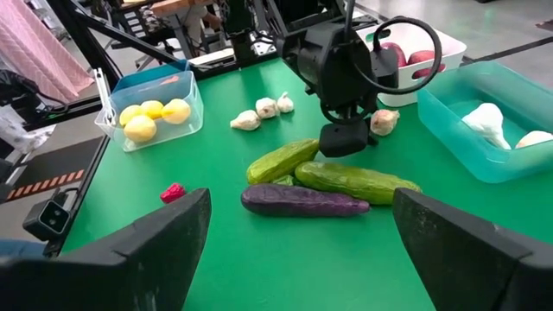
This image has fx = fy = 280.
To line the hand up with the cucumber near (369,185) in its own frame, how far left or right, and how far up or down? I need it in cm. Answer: right 10.7 / down 11.1
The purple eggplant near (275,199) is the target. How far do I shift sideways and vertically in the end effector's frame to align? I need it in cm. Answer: left 1.6 / down 13.2
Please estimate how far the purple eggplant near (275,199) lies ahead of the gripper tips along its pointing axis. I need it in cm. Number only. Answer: 23.3
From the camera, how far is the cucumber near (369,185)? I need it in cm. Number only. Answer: 36.8
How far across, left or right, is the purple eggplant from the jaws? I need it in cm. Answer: left 1.6
